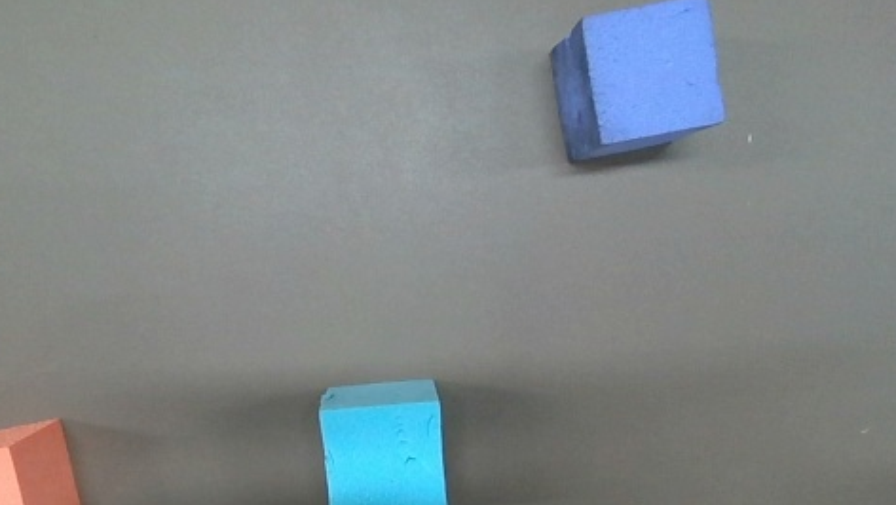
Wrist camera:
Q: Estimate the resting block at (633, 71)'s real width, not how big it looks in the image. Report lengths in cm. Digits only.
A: 7.7
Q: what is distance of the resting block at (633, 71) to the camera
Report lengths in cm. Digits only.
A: 33.4
